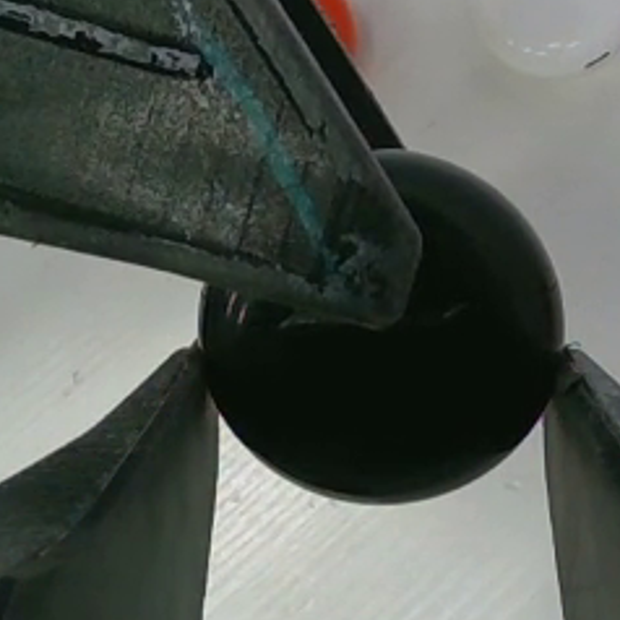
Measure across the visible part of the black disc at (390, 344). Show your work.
Real span ≈ 4.5 cm
Endpoints: (257, 452), (533, 230)
Span in pixels = √((533 − 257)² + (452 − 230)²) = 354 px
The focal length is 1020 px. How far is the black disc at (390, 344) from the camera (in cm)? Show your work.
Depth = focal length × real span ÷ span in pixels = 1020 × 4.5 ÷ 354 = 13.0 cm
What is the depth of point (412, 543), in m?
0.28
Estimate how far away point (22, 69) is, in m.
0.11
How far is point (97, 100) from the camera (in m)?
0.11
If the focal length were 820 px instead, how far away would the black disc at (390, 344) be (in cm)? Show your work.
Depth = focal length × real span ÷ span in pixels = 820 × 4.5 ÷ 354 = 10.4 cm
